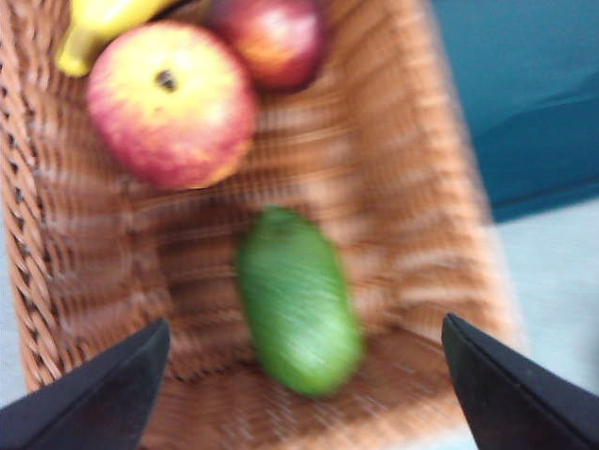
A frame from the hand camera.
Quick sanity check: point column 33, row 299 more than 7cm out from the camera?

Yes.

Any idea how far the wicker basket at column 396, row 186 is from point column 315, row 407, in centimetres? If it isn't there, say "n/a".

11.7

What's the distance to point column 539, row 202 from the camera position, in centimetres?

26.8

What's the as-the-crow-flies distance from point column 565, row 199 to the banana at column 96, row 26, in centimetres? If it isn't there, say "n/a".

28.2

